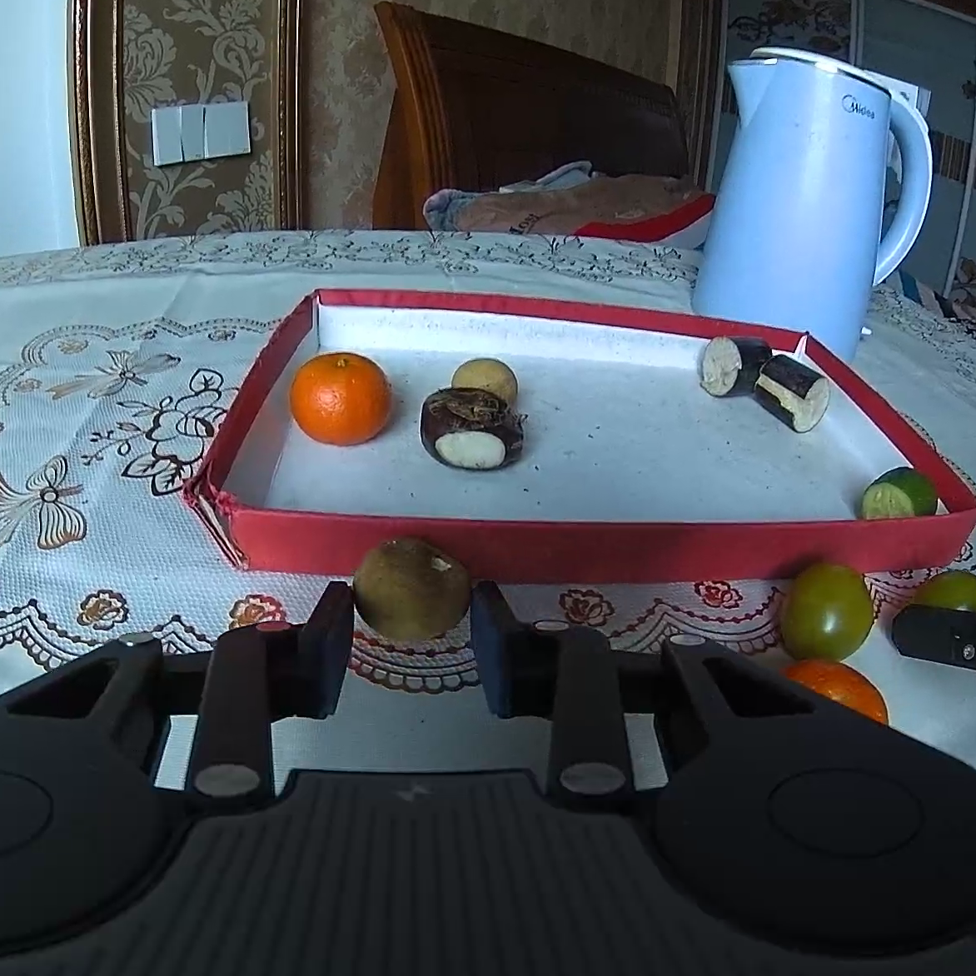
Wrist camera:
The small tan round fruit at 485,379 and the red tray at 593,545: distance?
4.5 inches.
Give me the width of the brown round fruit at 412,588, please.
1.1 inches.
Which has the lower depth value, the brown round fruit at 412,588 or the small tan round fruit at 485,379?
The brown round fruit.
